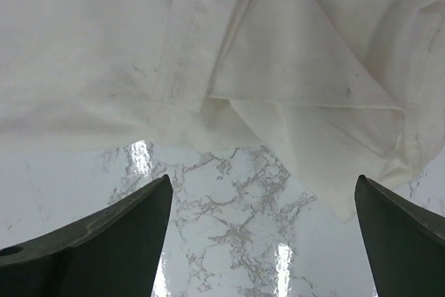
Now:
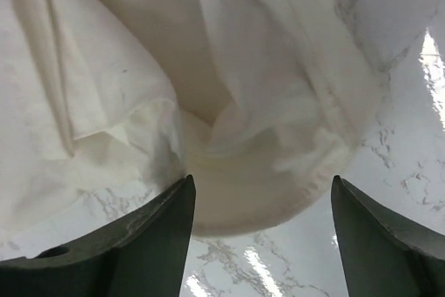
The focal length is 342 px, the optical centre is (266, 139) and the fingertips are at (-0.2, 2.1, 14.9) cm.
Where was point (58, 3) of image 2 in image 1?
out of view
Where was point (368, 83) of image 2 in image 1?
[440, 141]
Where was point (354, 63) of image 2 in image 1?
[439, 125]
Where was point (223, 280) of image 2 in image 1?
[220, 264]
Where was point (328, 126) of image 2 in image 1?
[405, 160]
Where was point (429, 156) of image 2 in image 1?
[437, 196]
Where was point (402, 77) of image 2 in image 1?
out of view
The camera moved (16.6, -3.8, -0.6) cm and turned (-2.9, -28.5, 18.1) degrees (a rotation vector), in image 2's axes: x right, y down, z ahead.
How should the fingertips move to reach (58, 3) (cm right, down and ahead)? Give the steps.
Same point in image 1: out of view, so can't triangulate
Estimated depth ≈ 16.9 cm
Right of the camera = (x − centre x) × depth ÷ focal length = (58 − 266) × 16.9 ÷ 342 = -10.3 cm
Down from the camera = (y − centre y) × depth ÷ focal length = (3 − 139) × 16.9 ÷ 342 = -6.7 cm
Offset = (right, down, depth) − fingertips = (-10.3, -6.7, 16.9) − (-0.2, 2.1, 14.9) = (-10.1, -8.8, 2.0) cm
Would the fingertips close on that exact spot? no
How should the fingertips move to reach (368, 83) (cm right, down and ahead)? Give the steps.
Same point in image 1: (440, 141)
Lens distortion: small
With the camera's turn undone = (440, 141) rotated by (2.9, 28.5, -18.1) degrees = (742, -3)
Parallax in x = 742 − 368 = 374 px
Pixels from centre = 742 − 266 = 476 px
Depth = (focal length × move right − pixels from centre × move ahead) ÷ parallax = (342 × 16.6 − 476 × (-0.6)) ÷ 374 = (5677.2 − (-285.6)) ÷ 374 = 5962.8 ÷ 374 = 15.9 cm
Right of the camera = (x − centre x) × depth ÷ focal length = (368 − 266) × 15.9 ÷ 342 = 4.7 cm
Down from the camera = (y − centre y) × depth ÷ focal length = (83 − 139) × 15.9 ÷ 342 = -2.6 cm
Offset = (right, down, depth) − fingertips = (4.7, -2.6, 15.9) − (-0.2, 2.1, 14.9) = (4.9, -4.7, 1.0) cm
Would the fingertips close on that exact spot? no
